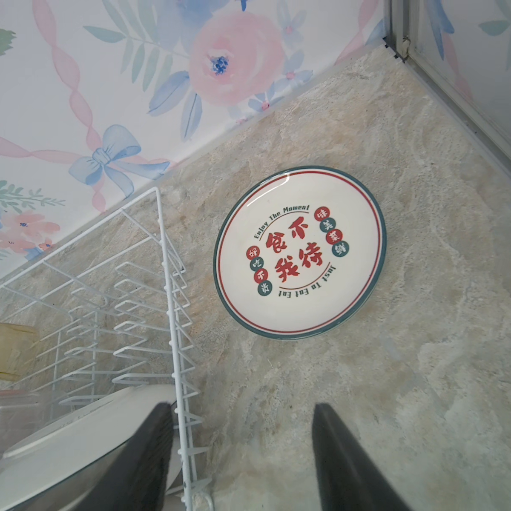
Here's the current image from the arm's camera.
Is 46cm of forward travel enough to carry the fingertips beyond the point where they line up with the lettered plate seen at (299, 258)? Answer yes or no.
Yes.
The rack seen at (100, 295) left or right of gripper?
Left.
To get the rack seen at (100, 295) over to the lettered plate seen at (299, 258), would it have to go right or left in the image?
Right.
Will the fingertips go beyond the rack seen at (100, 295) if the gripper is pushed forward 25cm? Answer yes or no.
No.
